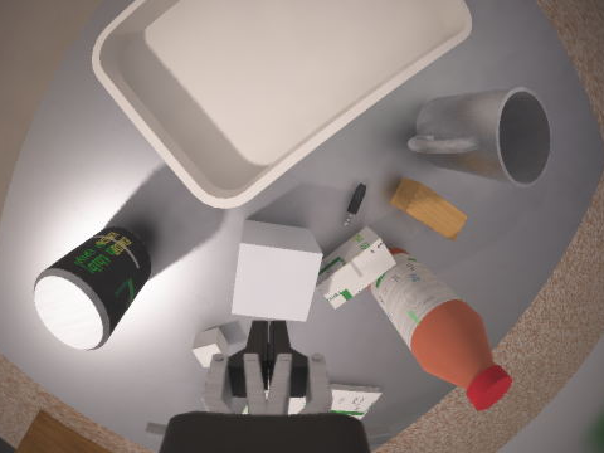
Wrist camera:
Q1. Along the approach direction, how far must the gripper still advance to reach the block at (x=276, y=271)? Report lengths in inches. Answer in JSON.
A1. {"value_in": 2.6}

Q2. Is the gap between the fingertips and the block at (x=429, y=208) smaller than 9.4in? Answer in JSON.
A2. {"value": true}

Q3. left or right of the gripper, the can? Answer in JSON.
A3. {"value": "left"}

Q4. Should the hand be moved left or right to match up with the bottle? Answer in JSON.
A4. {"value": "right"}

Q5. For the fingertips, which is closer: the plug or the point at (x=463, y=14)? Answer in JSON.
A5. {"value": "plug"}

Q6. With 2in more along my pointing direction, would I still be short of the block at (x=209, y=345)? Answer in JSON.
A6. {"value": true}

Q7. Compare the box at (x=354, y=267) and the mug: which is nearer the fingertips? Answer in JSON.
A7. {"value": "box"}

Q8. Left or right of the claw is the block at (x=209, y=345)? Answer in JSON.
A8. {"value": "left"}

